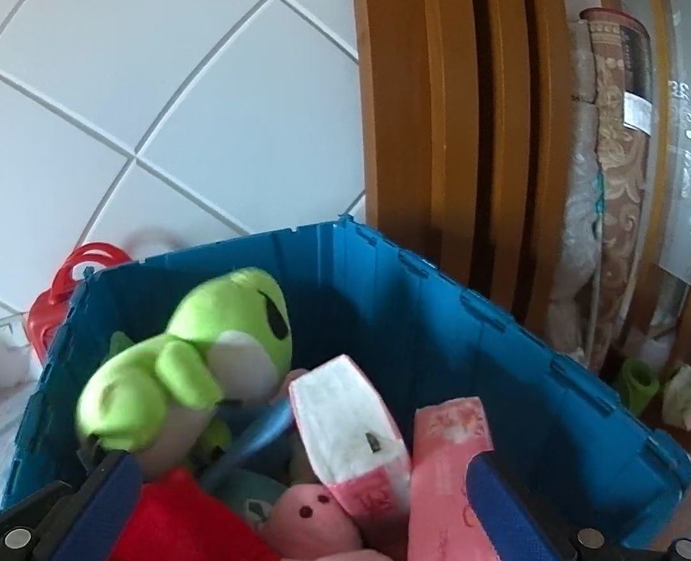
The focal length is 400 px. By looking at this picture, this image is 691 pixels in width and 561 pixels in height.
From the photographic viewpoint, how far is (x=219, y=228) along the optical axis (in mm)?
767

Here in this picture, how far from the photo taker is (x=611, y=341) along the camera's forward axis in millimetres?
1081

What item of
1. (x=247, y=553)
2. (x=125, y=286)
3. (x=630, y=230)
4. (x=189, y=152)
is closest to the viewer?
(x=247, y=553)

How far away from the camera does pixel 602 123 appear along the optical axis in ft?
2.706

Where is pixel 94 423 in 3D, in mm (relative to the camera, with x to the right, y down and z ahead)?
(-159, 87, 203)

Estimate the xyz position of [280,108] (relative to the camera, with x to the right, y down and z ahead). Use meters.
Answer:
(-0.118, -0.341, 0.717)

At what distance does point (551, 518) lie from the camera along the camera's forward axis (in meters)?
0.072

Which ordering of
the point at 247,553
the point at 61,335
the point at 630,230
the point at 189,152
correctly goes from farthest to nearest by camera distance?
1. the point at 630,230
2. the point at 189,152
3. the point at 61,335
4. the point at 247,553

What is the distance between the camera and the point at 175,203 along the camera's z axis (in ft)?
2.344

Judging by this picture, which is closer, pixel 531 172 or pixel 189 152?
pixel 189 152

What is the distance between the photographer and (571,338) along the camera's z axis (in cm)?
99.5

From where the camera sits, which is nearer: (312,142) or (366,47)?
(366,47)

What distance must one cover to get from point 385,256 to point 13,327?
0.797 metres

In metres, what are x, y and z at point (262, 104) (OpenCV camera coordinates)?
(-0.150, -0.345, 0.704)

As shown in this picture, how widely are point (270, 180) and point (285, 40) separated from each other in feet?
0.957

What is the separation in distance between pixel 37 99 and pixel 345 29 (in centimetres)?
61.5

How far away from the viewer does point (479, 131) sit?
73.8cm

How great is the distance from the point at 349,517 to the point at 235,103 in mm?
711

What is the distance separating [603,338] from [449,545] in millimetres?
1144

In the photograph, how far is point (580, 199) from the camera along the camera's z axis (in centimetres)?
86.2

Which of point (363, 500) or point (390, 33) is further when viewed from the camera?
point (390, 33)

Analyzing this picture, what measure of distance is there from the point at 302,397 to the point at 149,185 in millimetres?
618

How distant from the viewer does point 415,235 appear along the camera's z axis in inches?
31.27
